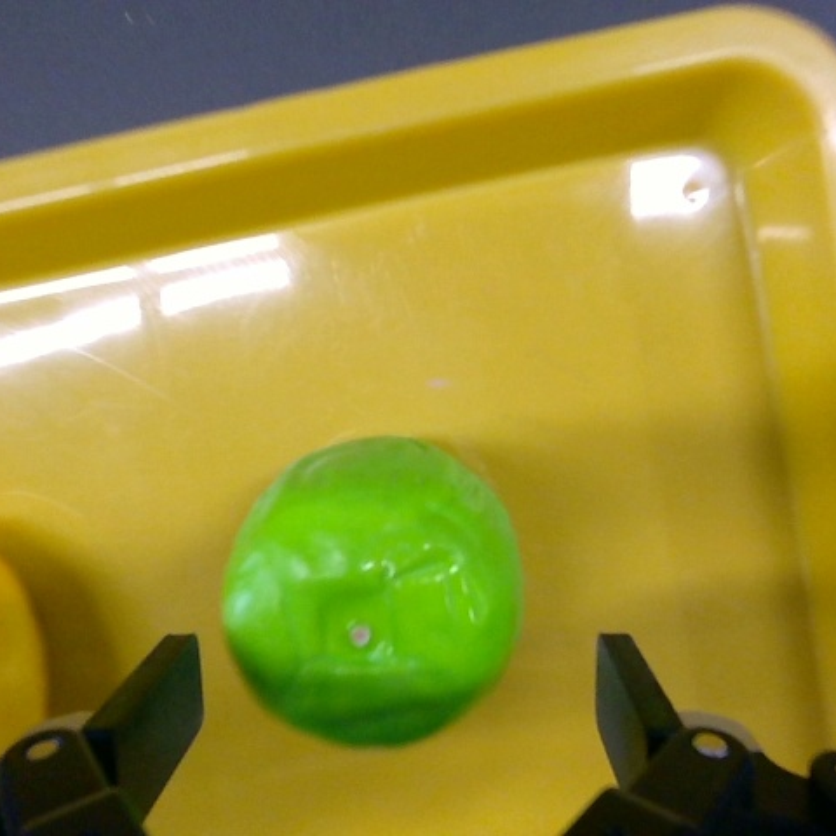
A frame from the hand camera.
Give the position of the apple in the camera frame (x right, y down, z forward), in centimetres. (-1.1, 3.5, 13.8)
